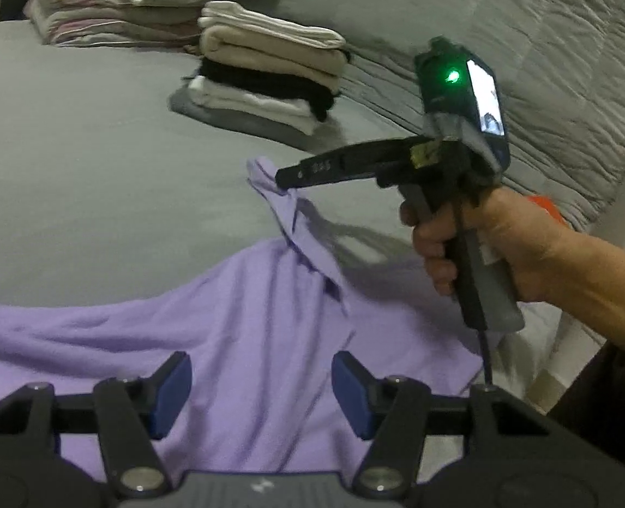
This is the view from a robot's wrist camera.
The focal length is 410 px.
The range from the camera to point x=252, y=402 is 0.178 m.
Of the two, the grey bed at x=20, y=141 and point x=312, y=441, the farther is the grey bed at x=20, y=141.
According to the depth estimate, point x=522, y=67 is 0.632 m from the camera.
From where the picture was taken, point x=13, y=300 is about 0.172 m away.
